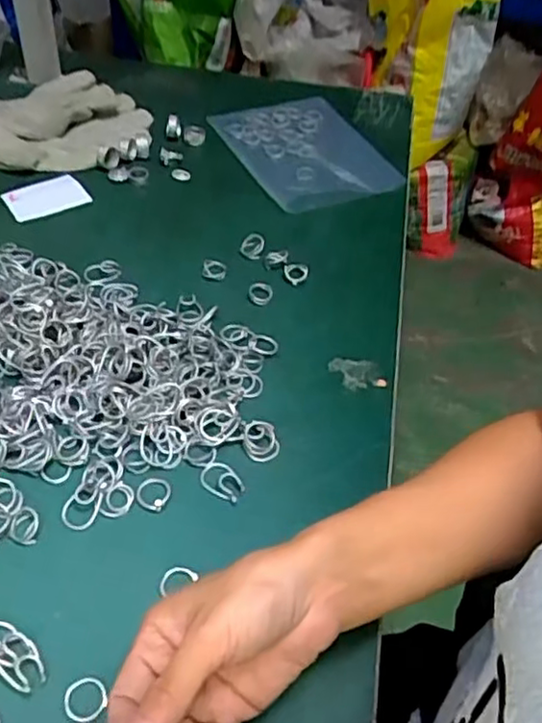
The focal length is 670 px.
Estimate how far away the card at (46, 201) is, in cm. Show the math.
Opposite edges: (7, 209), (83, 186)
Real size ~ 7.9 cm
Size in pixels = sqrt((83 - 7)**2 + (209 - 186)**2) = 79 px
Distance from the camera = focal length * real size / size in pixels = 670 * 7.9 / 79 = 67.0 cm
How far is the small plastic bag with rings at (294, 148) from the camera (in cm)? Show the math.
Opposite edges: (207, 118), (405, 182)
Real size ~ 22.9 cm
Size in pixels = sqrt((405 - 207)**2 + (182 - 118)**2) = 208 px
Distance from the camera = focal length * real size / size in pixels = 670 * 22.9 / 208 = 73.8 cm
